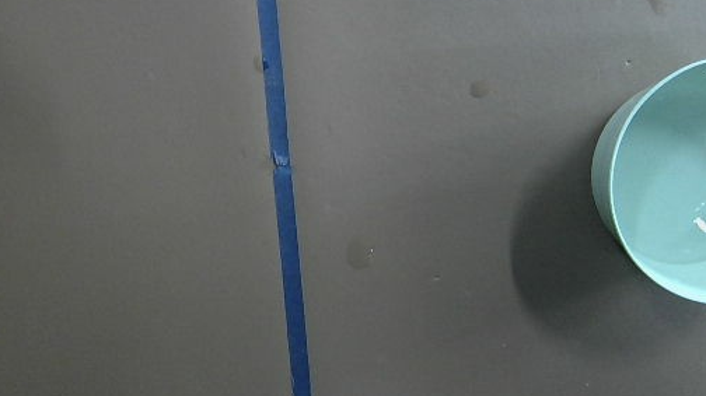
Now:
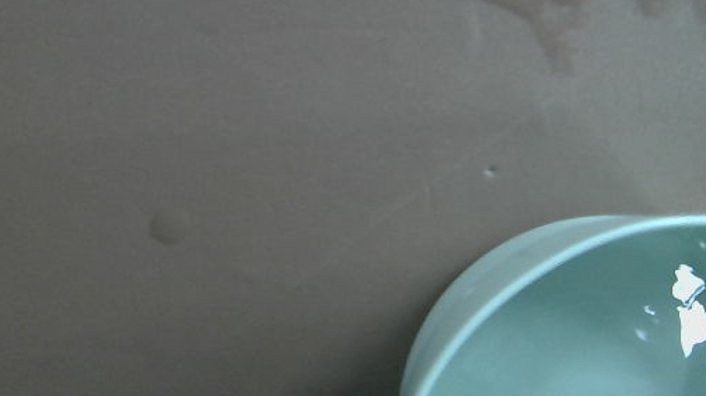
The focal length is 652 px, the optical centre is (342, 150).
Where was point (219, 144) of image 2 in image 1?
[502, 51]
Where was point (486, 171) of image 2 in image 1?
[625, 62]
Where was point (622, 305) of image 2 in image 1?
[694, 125]
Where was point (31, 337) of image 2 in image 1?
[415, 143]
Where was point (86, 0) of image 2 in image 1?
out of view
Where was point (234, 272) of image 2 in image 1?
[508, 111]
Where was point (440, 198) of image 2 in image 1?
[604, 75]
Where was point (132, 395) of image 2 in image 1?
[460, 172]
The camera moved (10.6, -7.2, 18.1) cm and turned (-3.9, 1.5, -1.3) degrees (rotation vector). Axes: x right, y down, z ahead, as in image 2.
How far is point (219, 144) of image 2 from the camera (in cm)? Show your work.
Same point in image 1: (502, 51)
Lens distortion: small
Without the rotation = (502, 51) rotated by (3.9, -1.5, 1.3) degrees = (489, 9)
Parallax in x = 489 - 219 = 270 px
Pixels from centre = 489 - 342 = 147 px
Depth = (focal length * move right - pixels from centre * move ahead) / parallax = (652 * 10.6 - 147 * 18.1) / 270 = (6911.2 - 2660.7) / 270 = 4250.5 / 270 = 15.7 cm
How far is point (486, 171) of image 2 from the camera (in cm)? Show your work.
Same point in image 1: (625, 62)
Lens distortion: small
Without the rotation = (625, 62) rotated by (3.9, -1.5, 1.3) degrees = (610, 24)
Parallax in y = 24 - 171 = -147 px
Pixels from centre = 24 - 150 = -126 px
Depth = (focal length * move down - pixels from centre * move ahead) / parallax = (652 * (-7.2) - (-126) * 18.1) / (-147) = (-4694.4 - (-2280.6)) / (-147) = -2413.8 / (-147) = 16.4 cm
